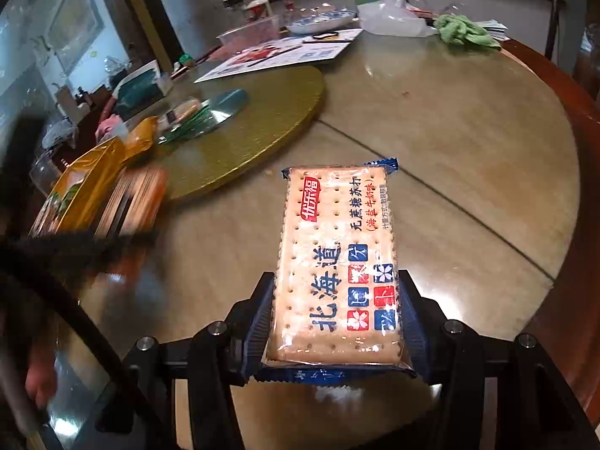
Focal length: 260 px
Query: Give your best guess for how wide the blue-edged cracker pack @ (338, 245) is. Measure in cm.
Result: 5.5 cm
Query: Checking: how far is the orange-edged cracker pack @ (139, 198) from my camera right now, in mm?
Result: 175 mm
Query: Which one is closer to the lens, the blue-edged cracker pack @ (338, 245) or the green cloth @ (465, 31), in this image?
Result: the blue-edged cracker pack
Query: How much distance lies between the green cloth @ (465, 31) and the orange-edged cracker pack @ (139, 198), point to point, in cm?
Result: 49.6 cm
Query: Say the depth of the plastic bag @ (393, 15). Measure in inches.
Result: 13.2 in
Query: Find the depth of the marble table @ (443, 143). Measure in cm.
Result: 21.5 cm
